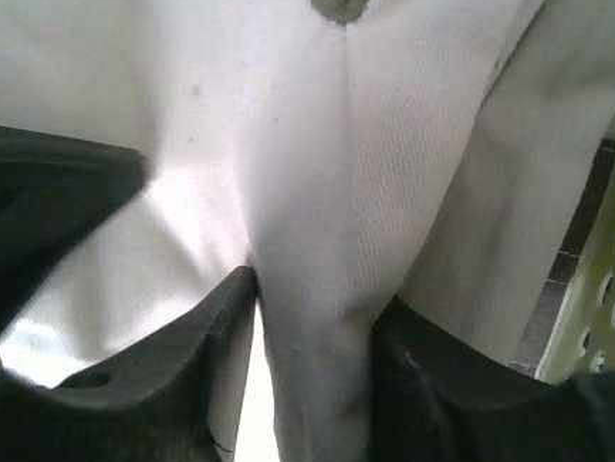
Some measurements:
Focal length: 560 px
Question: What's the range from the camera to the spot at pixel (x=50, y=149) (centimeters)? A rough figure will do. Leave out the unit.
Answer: 11

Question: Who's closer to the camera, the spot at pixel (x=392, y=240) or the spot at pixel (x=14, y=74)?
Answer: spot at pixel (x=392, y=240)

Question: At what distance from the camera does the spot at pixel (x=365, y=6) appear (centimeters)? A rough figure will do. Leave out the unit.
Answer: 10

